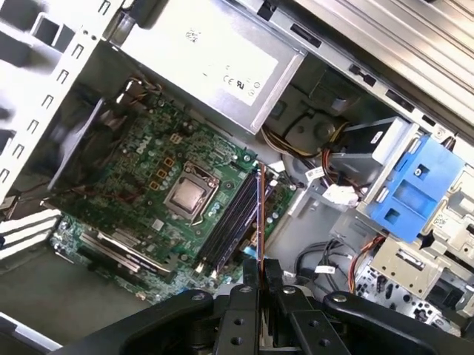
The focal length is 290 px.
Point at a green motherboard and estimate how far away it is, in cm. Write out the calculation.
Pixel: (167, 186)
Edges: (118, 283), (210, 127)
Size in the image = √((210 - 118)² + (283 - 127)²) = 181 px
True size ≈ 24.3 cm
Distance = focal length × true size / size in the image = 290 × 24.3 / 181 = 38.9 cm
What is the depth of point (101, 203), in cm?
38.3
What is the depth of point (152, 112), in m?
0.366
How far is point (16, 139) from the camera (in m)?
0.220
